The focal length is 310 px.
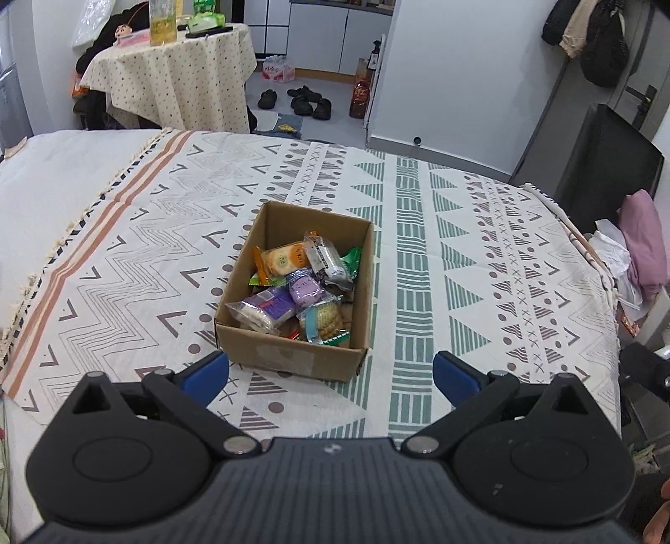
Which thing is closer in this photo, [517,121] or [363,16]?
[517,121]

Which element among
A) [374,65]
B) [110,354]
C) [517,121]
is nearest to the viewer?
[110,354]

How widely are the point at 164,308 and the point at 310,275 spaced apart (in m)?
0.211

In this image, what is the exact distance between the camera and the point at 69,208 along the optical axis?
1.611 ft

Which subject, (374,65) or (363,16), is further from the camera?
(363,16)

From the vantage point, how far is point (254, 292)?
417 mm

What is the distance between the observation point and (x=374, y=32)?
1934mm

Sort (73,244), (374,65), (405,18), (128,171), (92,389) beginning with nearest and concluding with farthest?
(92,389), (73,244), (128,171), (405,18), (374,65)

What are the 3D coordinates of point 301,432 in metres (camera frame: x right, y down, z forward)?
(-0.034, 0.174, 0.322)

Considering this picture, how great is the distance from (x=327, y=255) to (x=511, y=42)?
5.147 feet

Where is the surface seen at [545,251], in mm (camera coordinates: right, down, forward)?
(471, -62, 568)

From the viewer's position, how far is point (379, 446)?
0.059 meters

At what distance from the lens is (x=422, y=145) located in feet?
5.237

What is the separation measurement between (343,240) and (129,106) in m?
0.809

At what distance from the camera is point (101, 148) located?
0.641m

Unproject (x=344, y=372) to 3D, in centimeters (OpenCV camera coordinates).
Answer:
(1.3, 9.9, 32.1)

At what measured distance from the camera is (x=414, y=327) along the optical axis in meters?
0.424

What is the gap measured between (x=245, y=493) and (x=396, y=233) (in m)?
0.536

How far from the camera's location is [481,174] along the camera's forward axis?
1612 millimetres

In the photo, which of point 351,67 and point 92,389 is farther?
point 351,67

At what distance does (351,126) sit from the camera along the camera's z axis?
5.827 ft

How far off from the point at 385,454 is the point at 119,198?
2.242 ft

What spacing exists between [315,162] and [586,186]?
2.393 ft
